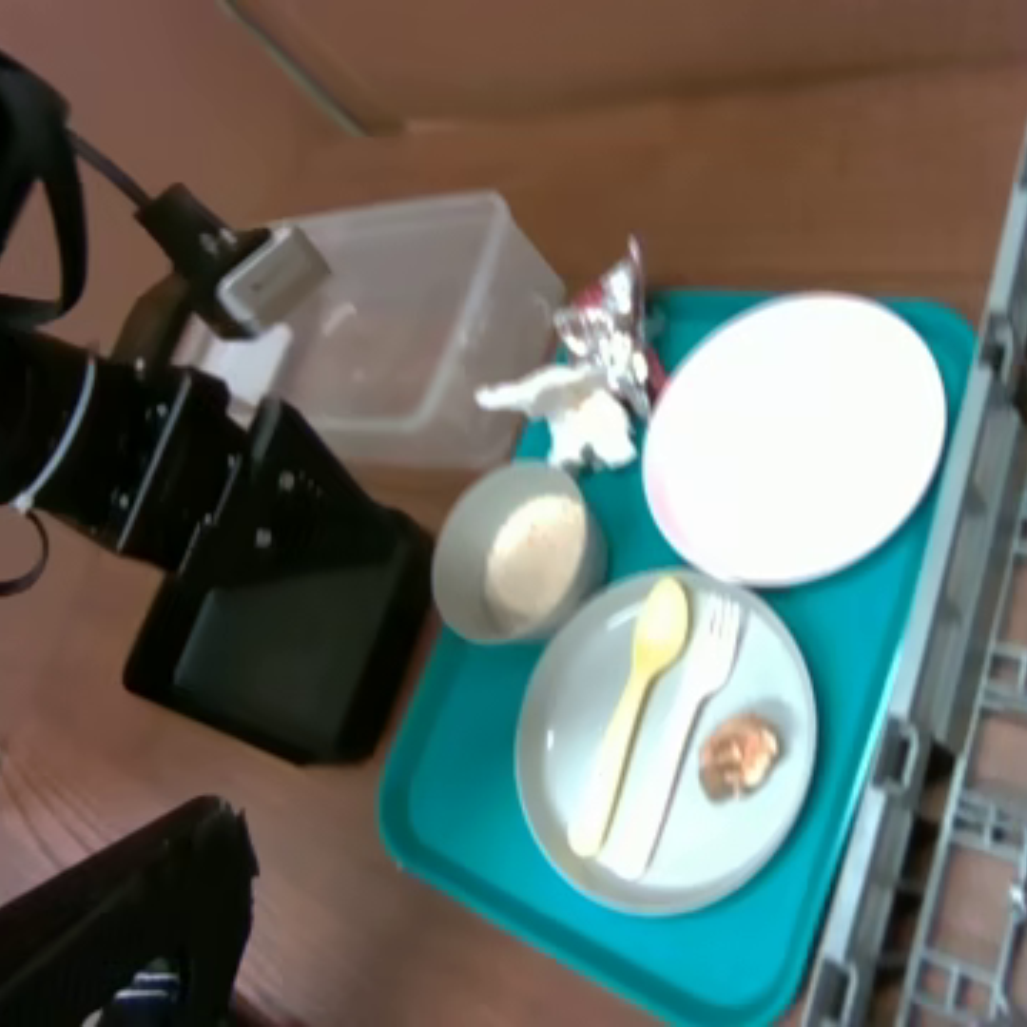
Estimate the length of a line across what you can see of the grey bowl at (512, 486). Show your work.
True span: about 11.9 cm
Edge pixels: (447, 624), (579, 493)
Span in the image = sqrt((579 - 447)^2 + (624 - 493)^2) = 186 px
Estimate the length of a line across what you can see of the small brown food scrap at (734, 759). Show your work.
True span: about 4.8 cm
Edge pixels: (705, 789), (769, 725)
Span in the image = sqrt((769 - 705)^2 + (789 - 725)^2) = 91 px
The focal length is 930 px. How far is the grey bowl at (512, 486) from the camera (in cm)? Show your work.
Depth = focal length * true span / span in the image = 930 * 11.9 / 186 = 59.5 cm
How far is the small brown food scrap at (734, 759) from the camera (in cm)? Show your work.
Depth = focal length * true span / span in the image = 930 * 4.8 / 91 = 49.1 cm
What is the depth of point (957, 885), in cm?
41.7
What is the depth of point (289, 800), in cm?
65.8
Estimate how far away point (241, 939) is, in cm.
9.4
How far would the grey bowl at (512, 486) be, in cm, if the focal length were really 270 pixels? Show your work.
Depth = focal length * true span / span in the image = 270 * 11.9 / 186 = 17.3 cm
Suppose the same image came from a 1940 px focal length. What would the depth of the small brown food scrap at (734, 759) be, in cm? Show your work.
Depth = focal length * true span / span in the image = 1940 * 4.8 / 91 = 102.3 cm
